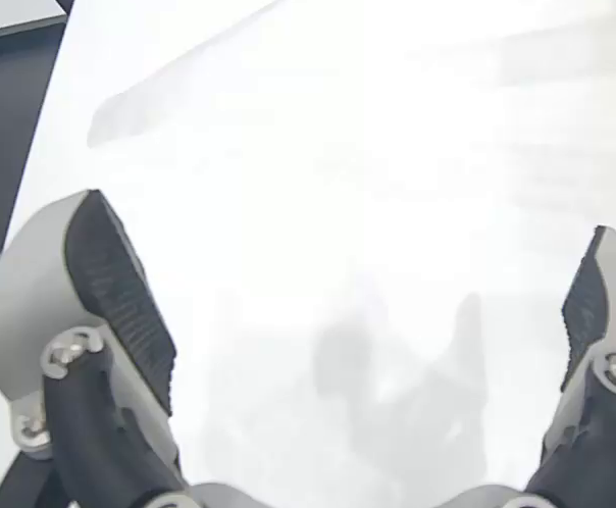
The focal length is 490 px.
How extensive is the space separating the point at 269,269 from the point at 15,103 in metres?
0.548

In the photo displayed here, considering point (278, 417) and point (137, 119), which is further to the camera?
point (137, 119)

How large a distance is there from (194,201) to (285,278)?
0.072 m

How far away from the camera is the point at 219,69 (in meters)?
0.305

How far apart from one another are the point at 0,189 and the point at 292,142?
1.520ft

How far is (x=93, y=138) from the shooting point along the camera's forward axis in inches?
12.07

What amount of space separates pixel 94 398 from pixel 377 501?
6.53 inches

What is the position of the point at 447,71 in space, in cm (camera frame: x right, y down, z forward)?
(8.1, -10.6, 26.9)

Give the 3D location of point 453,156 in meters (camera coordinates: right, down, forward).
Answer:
(0.077, -0.052, 0.250)

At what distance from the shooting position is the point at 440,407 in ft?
0.701

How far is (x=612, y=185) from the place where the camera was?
22.5 centimetres

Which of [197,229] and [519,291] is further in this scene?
[197,229]

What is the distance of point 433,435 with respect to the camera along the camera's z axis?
21.1 cm

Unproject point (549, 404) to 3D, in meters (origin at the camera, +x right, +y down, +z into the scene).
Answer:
(0.102, 0.064, 0.204)

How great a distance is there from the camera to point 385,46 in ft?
0.933

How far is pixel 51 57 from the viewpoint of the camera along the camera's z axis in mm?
631

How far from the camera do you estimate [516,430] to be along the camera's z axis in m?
0.204

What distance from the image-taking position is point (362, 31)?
29.2 centimetres

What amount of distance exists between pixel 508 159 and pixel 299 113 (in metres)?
0.121

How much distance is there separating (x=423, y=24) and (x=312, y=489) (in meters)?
0.260

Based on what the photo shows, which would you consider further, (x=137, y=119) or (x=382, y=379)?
(x=137, y=119)
